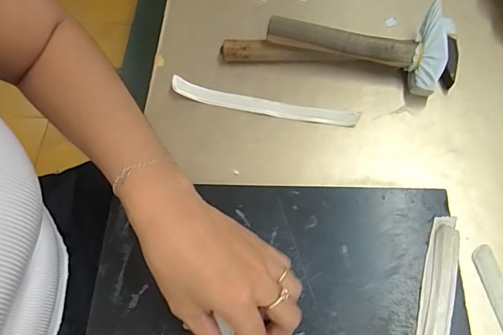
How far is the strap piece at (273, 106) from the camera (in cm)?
43.4
